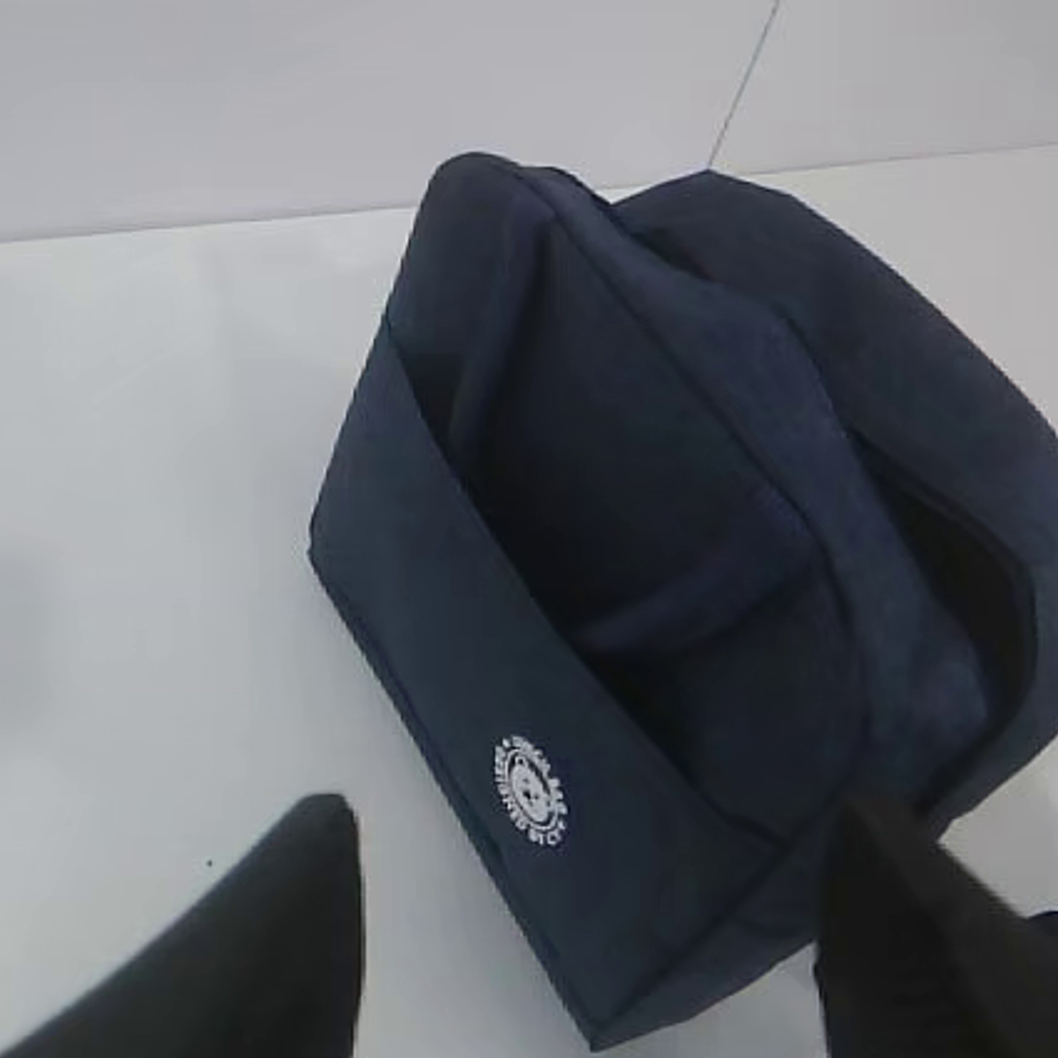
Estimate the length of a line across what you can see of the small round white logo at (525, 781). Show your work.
Real size: about 3.5 cm
Edges: (504, 738), (557, 844)
Size in the image = sqrt((557 - 504)^2 + (844 - 738)^2) = 119 px
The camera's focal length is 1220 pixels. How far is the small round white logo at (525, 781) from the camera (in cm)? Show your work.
Distance = focal length * real size / size in the image = 1220 * 3.5 / 119 = 35.9 cm
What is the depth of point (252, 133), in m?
0.544
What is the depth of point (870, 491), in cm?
27.6
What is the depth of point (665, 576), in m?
0.292
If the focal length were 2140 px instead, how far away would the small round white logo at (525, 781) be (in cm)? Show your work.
Distance = focal length * real size / size in the image = 2140 * 3.5 / 119 = 62.9 cm
